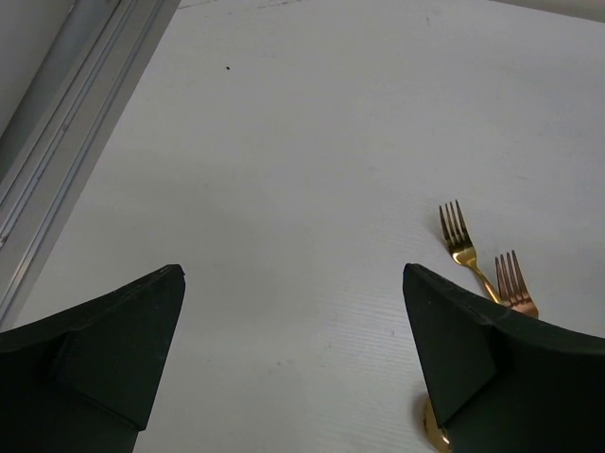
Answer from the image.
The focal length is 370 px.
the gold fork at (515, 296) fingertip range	24 cm
